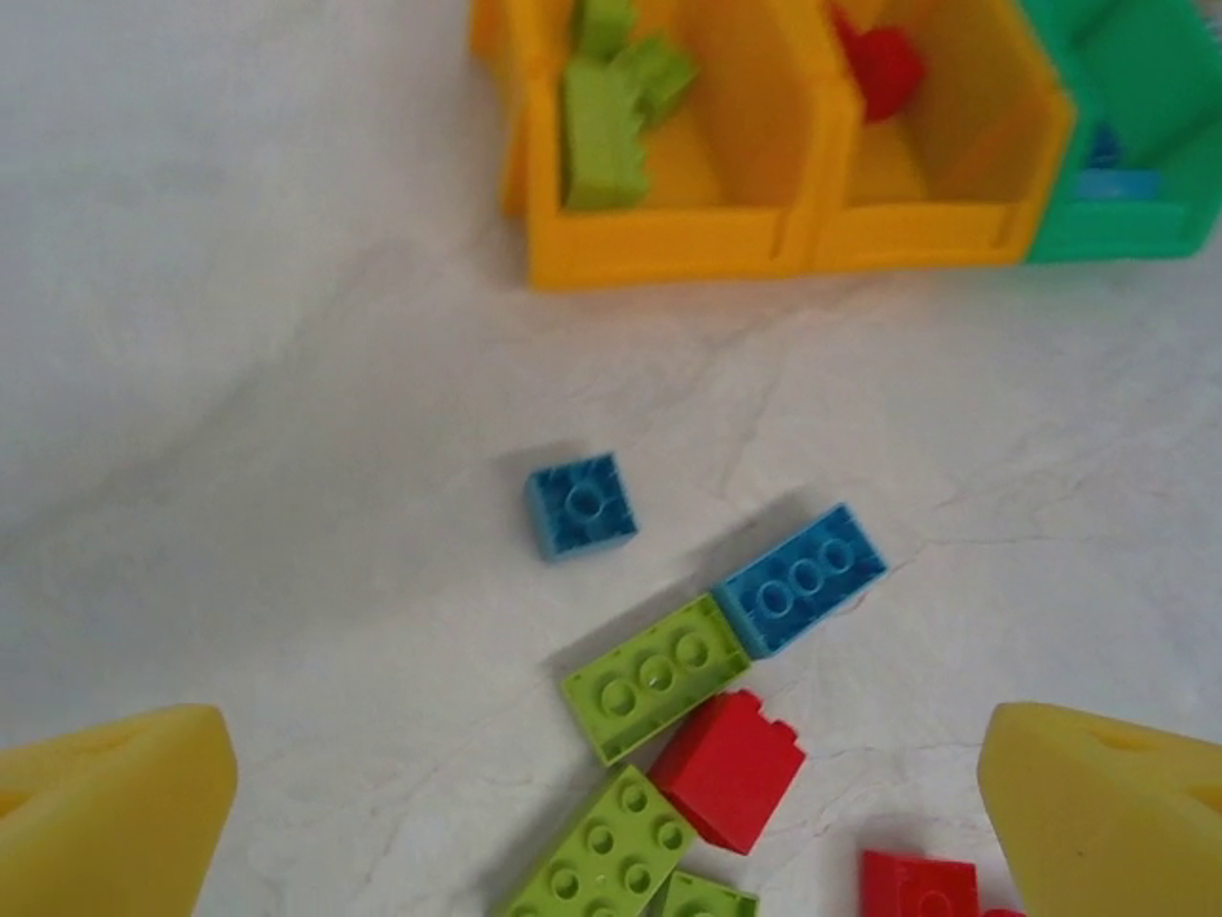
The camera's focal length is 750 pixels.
- To pick up the small blue square, how wide is it across (centimeters)?
- 4 cm
- Give me the width of the red block, please. I need it in centimeters.
- 4 cm
- If you measured from the camera, would the red block or the longer blue brick be closer?
- the red block
- depth from camera for the small blue square
I need it in centimeters.
- 27 cm
